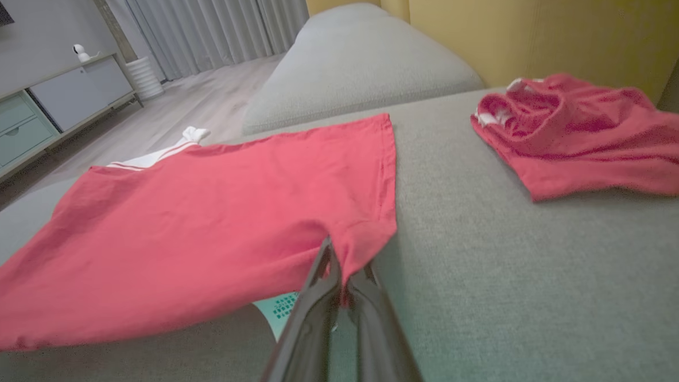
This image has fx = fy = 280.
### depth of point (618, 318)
It's roughly 14.4 centimeters from the lens.

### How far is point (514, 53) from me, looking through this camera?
I'd estimate 53.9 centimeters.

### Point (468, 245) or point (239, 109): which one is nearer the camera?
Point (468, 245) is closest.

